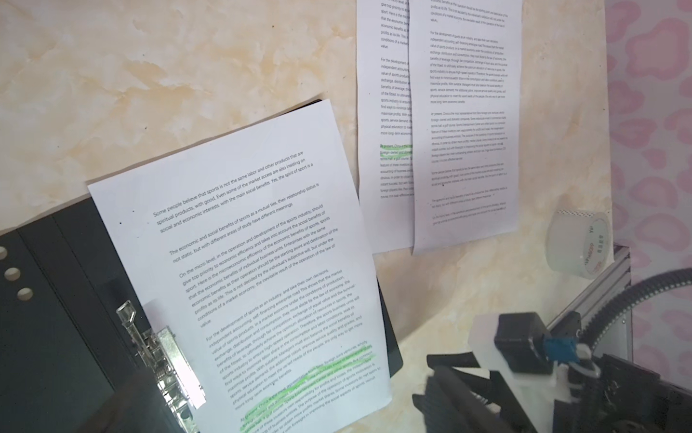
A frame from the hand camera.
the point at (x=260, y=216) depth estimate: 280 millimetres
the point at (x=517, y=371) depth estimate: 270 millimetres
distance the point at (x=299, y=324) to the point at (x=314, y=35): 257 millimetres
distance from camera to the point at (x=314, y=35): 293 millimetres
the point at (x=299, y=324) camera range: 319 millimetres
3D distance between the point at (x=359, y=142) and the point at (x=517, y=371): 220 millimetres
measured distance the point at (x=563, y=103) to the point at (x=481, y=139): 207 millimetres
